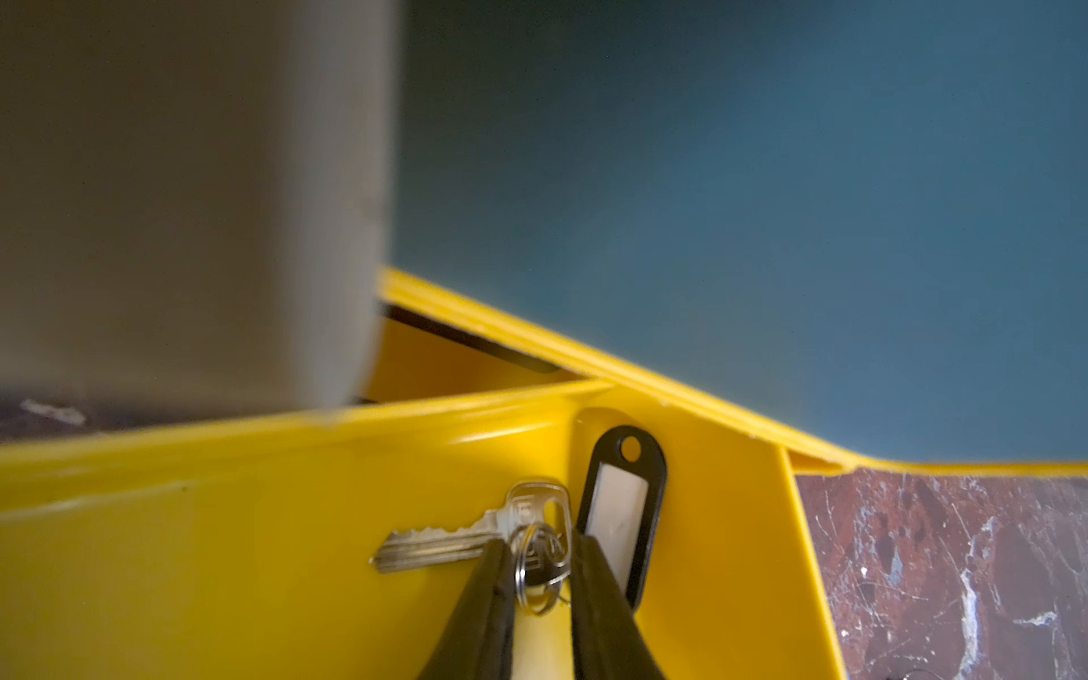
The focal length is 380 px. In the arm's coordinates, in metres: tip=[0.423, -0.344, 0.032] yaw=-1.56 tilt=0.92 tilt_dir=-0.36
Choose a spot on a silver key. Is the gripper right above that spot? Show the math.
Silver key: pixel (436, 544)
Spot straight below the gripper: (528, 549)
Gap right in the image ≈ -0.024 m
Gap up in the image ≈ 0.002 m
Image right, in the arm's axes = (cos(yaw), sin(yaw)) = (cos(-1.56), sin(-1.56)) = (0.011, -1.000)
Image up, in the arm's axes = (-sin(yaw), cos(yaw)) = (1.000, 0.011)
Move = gap right × image right + gap up × image up = -0.024 × (0.011, -1.000) + 0.002 × (1.000, 0.011) = (0.002, 0.024) m
New position = tip + move = (0.423, -0.344) + (0.002, 0.024) = (0.425, -0.320) m
Length of the move = √(0.002² + 0.024²) = 0.024 m
Lined up (within 0.02 m)? 0.024 ≥ 0.02, so no
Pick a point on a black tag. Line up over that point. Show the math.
Black tag: pixel (623, 507)
Spot straight below the gripper: (528, 549)
Gap right in the image ≈ 0.026 m
Gap up in the image ≈ 0.010 m
Image right, in the arm's axes = (cos(yaw), sin(yaw)) = (cos(-1.56), sin(-1.56)) = (0.011, -1.000)
Image up, in the arm's axes = (-sin(yaw), cos(yaw)) = (1.000, 0.011)
Move = gap right × image right + gap up × image up = 0.026 × (0.011, -1.000) + 0.010 × (1.000, 0.011) = (0.010, -0.026) m
New position = tip + move = (0.423, -0.344) + (0.010, -0.026) = (0.433, -0.370) m
Length of the move = √(0.010² + (-0.026)²) = 0.028 m
Already lined up (within 0.02 m)? 0.028 ≥ 0.02, so no
